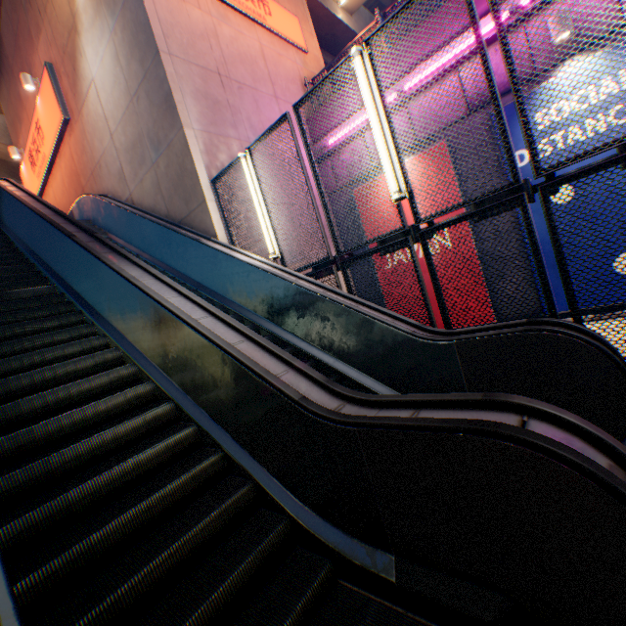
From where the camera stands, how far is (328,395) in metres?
2.35

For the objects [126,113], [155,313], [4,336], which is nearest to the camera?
[155,313]

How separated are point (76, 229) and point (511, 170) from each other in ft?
19.8

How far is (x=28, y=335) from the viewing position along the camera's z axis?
3947 mm

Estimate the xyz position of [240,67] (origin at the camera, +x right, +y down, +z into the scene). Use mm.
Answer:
(-1792, -6024, 7695)

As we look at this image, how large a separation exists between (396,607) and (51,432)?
315 cm

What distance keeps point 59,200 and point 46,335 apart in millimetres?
10971

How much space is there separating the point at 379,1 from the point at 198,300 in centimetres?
2037

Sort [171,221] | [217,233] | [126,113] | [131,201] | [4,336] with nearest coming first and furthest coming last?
[4,336], [217,233], [171,221], [126,113], [131,201]

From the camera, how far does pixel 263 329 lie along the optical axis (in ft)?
16.9

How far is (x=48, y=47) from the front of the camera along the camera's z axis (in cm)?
935

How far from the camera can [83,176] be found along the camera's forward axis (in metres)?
9.89

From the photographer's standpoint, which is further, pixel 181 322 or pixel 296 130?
pixel 296 130

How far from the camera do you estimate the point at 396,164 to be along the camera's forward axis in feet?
12.9

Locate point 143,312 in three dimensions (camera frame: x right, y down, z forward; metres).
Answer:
(-1.85, -0.01, 3.41)

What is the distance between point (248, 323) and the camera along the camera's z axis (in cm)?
546

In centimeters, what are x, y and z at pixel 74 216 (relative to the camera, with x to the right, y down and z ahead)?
(-742, -300, 975)

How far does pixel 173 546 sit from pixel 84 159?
11393 millimetres

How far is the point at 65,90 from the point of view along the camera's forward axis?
9.30 m

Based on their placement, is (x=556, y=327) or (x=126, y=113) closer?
(x=556, y=327)

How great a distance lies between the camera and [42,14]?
9086mm

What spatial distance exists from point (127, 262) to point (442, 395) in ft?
13.2

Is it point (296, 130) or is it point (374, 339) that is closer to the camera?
point (374, 339)
